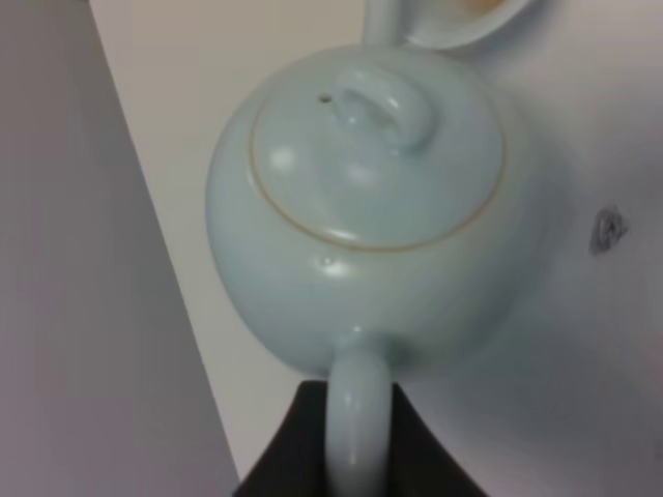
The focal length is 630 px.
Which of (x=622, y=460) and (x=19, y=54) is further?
(x=19, y=54)

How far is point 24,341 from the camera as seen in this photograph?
14.35 inches

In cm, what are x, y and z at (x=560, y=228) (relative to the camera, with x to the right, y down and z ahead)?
(7.0, -0.6, 19.3)

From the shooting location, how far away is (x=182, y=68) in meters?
0.285

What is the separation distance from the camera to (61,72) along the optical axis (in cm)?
39.1

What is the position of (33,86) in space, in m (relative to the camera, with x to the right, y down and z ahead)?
(-0.180, -0.098, 0.385)

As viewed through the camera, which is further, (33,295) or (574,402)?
(33,295)

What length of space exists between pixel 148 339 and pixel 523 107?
28.9cm

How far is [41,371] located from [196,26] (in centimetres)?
22.2

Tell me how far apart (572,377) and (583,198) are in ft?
0.188

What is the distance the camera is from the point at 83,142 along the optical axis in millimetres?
392

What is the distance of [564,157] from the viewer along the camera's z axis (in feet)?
0.620

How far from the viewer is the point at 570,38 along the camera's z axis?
18.1cm

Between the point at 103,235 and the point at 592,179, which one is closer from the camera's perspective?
the point at 592,179

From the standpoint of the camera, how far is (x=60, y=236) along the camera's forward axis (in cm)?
38.1

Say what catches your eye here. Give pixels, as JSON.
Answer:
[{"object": "teapot", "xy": [368, 198]}]

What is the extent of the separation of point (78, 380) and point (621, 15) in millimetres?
343

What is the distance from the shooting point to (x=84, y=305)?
15.13 inches
